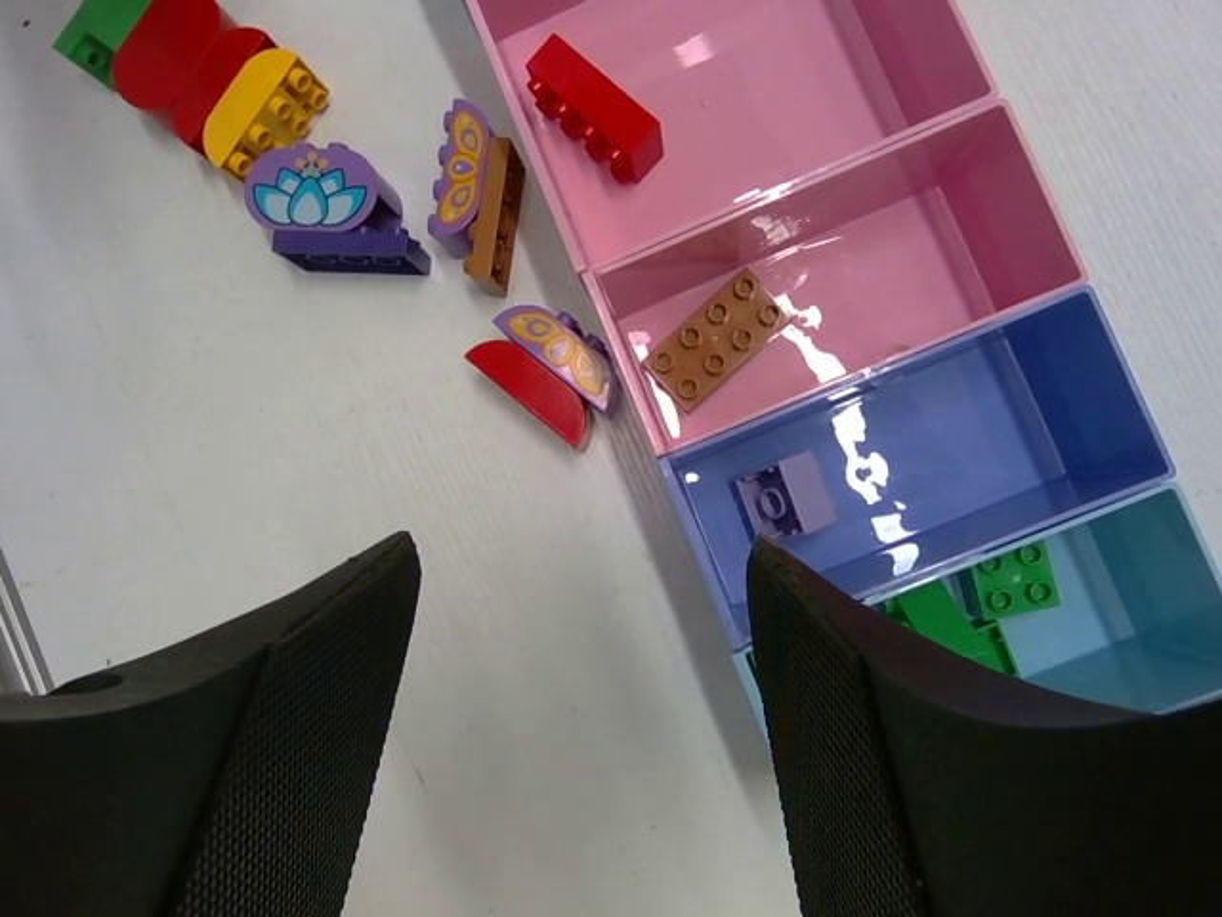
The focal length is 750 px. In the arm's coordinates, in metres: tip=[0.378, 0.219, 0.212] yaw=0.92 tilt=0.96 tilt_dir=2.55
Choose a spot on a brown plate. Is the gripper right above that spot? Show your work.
Brown plate: pixel (711, 339)
Where the gripper would land: (633, 537)
Gap right in the image ≈ 0.034 m
Gap up in the image ≈ 0.089 m
Image right, in the arm's axes = (cos(yaw), sin(yaw)) = (cos(0.92), sin(0.92)) = (0.606, 0.796)
Image up, in the arm's axes = (-sin(yaw), cos(yaw)) = (-0.796, 0.606)
Move = gap right × image right + gap up × image up = 0.034 × (0.606, 0.796) + 0.089 × (-0.796, 0.606) = (-0.050, 0.081) m
New position = tip + move = (0.378, 0.219) + (-0.050, 0.081) = (0.328, 0.300) m
Distance to move = √((-0.050)² + 0.081²) = 0.095 m
Lined up (within 0.02 m)? 0.095 ≥ 0.02, so no
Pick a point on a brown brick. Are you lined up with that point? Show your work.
Brown brick: pixel (497, 222)
Where the gripper would land: (633, 537)
Gap right in the image ≈ -0.059 m
Gap up in the image ≈ 0.137 m
Image right, in the arm's axes = (cos(yaw), sin(yaw)) = (cos(0.92), sin(0.92)) = (0.606, 0.796)
Image up, in the arm's axes = (-sin(yaw), cos(yaw)) = (-0.796, 0.606)
Move = gap right × image right + gap up × image up = -0.059 × (0.606, 0.796) + 0.137 × (-0.796, 0.606) = (-0.145, 0.036) m
New position = tip + move = (0.378, 0.219) + (-0.145, 0.036) = (0.233, 0.255) m
Distance to move = √((-0.145)² + 0.036²) = 0.149 m
Lined up (within 0.02 m)? 0.149 ≥ 0.02, so no
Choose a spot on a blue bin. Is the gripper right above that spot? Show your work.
Blue bin: pixel (993, 423)
Where the gripper would land: (633, 537)
Gap right in the image ≈ 0.160 m
Gap up in the image ≈ 0.053 m
Image right, in the arm's axes = (cos(yaw), sin(yaw)) = (cos(0.92), sin(0.92)) = (0.606, 0.796)
Image up, in the arm's axes = (-sin(yaw), cos(yaw)) = (-0.796, 0.606)
Move = gap right × image right + gap up × image up = 0.160 × (0.606, 0.796) + 0.053 × (-0.796, 0.606) = (0.055, 0.159) m
New position = tip + move = (0.378, 0.219) + (0.055, 0.159) = (0.433, 0.378) m
Distance to move = √(0.055² + 0.159²) = 0.168 m
Lined up (within 0.02 m)? 0.168 ≥ 0.02, so no
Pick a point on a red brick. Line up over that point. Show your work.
Red brick: pixel (594, 107)
Where the gripper would land: (633, 537)
Gap right in the image ≈ -0.016 m
Gap up in the image ≈ 0.185 m
Image right, in the arm's axes = (cos(yaw), sin(yaw)) = (cos(0.92), sin(0.92)) = (0.606, 0.796)
Image up, in the arm's axes = (-sin(yaw), cos(yaw)) = (-0.796, 0.606)
Move = gap right × image right + gap up × image up = -0.016 × (0.606, 0.796) + 0.185 × (-0.796, 0.606) = (-0.157, 0.099) m
New position = tip + move = (0.378, 0.219) + (-0.157, 0.099) = (0.221, 0.318) m
Distance to move = √((-0.157)² + 0.099²) = 0.186 m
Lined up before moving (within 0.02 m)? 0.186 ≥ 0.02, so no
